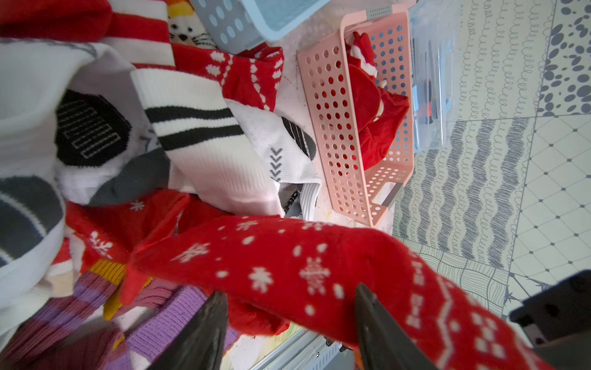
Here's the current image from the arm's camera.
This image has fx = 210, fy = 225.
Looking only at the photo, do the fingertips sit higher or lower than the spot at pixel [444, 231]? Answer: lower
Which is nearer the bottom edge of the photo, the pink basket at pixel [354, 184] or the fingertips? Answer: the fingertips
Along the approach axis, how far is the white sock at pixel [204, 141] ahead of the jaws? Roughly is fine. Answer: 3 inches
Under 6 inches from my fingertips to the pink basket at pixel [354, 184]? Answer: no
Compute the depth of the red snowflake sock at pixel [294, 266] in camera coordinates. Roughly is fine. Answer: 4 inches
